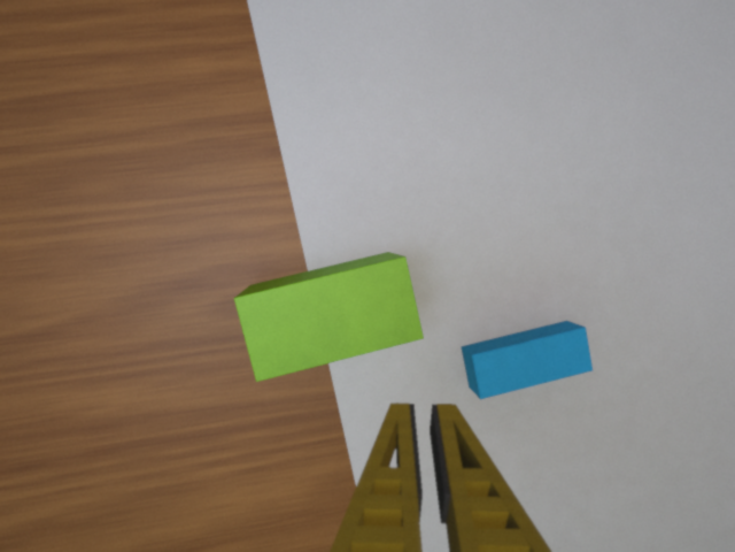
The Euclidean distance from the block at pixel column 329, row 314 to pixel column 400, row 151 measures 114 mm.
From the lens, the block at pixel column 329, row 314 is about 230 mm away.
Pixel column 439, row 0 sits 278 mm from the camera.
